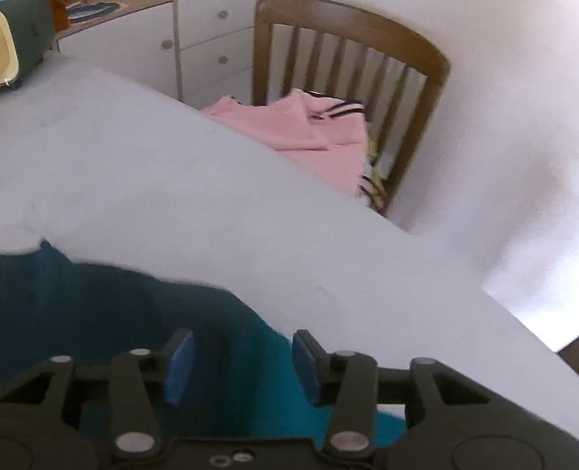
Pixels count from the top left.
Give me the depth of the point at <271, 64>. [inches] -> The camera is 30.7 in from the point at <271, 64>.
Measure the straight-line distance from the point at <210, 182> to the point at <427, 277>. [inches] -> About 7.3 in.
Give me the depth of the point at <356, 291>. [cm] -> 24.2 cm or so.
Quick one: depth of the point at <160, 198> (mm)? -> It's about 273 mm away.
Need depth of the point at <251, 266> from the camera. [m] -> About 0.244 m.
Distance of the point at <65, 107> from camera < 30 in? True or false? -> true
